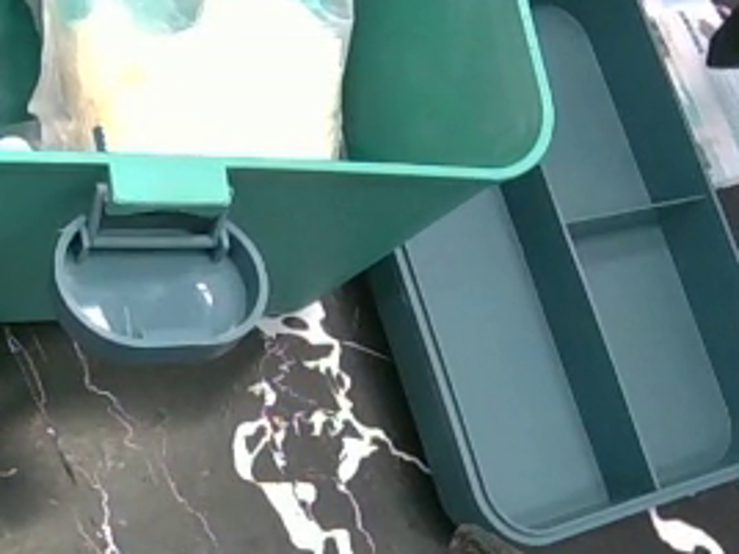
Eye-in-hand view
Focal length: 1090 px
The image puts the spot at (561, 219) at a depth of 425 millimeters.
Relative to the camera, the spot at (676, 489) sits at a depth of 403 millimeters.
Along the optical axis, the spot at (448, 530) is offset behind the spot at (271, 20) by 66 millimeters.
The spot at (412, 497) lies at roughly 379 millimeters from the camera.
The camera is separated from the spot at (544, 516) by 401 millimeters.
